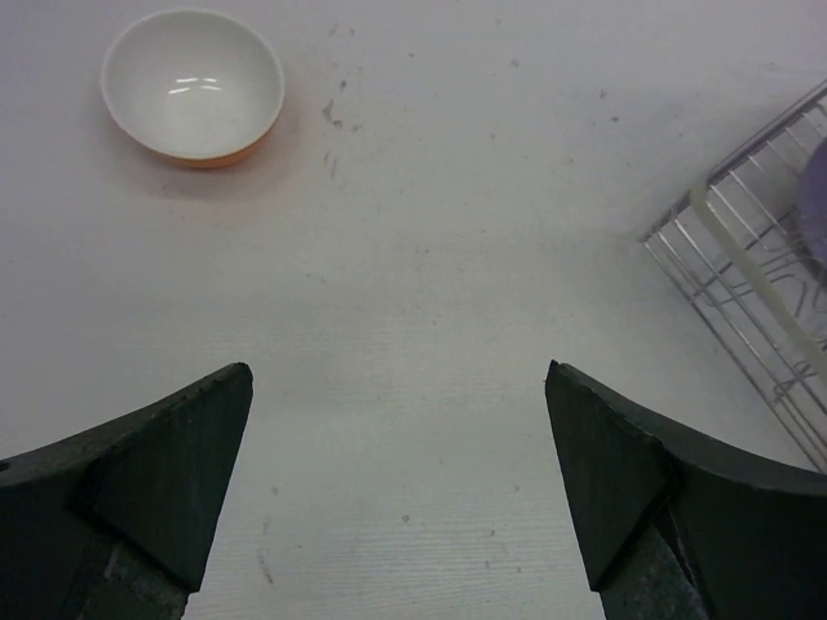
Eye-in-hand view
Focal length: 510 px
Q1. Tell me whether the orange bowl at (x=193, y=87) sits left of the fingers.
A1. Yep.

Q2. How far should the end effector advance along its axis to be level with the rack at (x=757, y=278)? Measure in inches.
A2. 6.1 inches.

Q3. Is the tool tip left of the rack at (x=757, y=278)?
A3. Yep.

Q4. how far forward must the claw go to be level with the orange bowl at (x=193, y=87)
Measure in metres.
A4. 0.301 metres.

